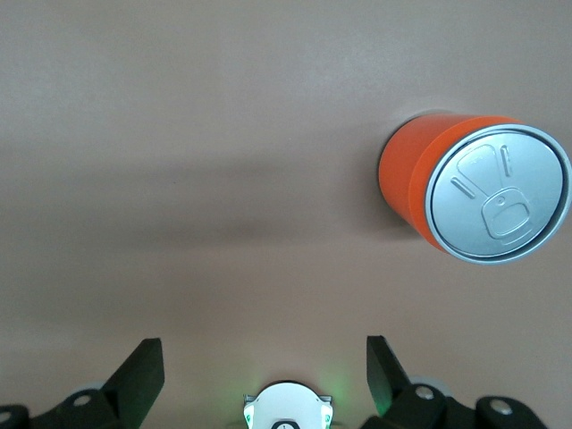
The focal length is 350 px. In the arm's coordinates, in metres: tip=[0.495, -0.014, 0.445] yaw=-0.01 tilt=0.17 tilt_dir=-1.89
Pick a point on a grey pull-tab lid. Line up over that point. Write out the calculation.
Grey pull-tab lid: at (497, 198)
Spot straight below the gripper: (293, 177)
Error right in the image ~ 0.238 m
Error up in the image ~ 0.011 m (as if seen from straight overhead; perspective puts the point's pixel below the landing spot)
Image right, in the arm's axes = (cos(yaw), sin(yaw)) = (cos(-0.01), sin(-0.01)) = (1.000, -0.010)
Image up, in the arm's axes = (-sin(yaw), cos(yaw)) = (0.010, 1.000)
Move = error right * image right + error up * image up = 0.238 * (1.000, -0.010) + 0.011 * (0.010, 1.000) = (0.238, 0.009) m
Goal = tip + move = (0.495, -0.014) + (0.238, 0.009) = (0.733, -0.005) m
Length of the move = sqrt(0.238**2 + 0.009**2) = 0.238 m
Already lined up (within 0.02 m)? 0.238 >= 0.02, so no
